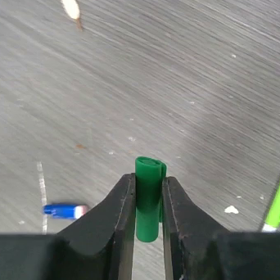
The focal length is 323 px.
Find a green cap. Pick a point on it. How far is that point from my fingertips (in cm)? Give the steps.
Where the fingertips would meet: at (149, 182), depth ≈ 14.9 cm
Green cap: at (149, 200), depth ≈ 14.0 cm
Forward = object depth - fingertip depth = 14.0 - 14.9 = -0.9 cm
Right of the fingertips ≈ 0.0 cm
Down from the fingertips ≈ 0.7 cm
Total distance = √(forward² + right² + down²) = √((-0.9)² + 0.0² + 0.7²) = 1.1 cm
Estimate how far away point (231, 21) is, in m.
0.28
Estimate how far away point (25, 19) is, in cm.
31.9
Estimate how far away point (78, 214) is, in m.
0.29
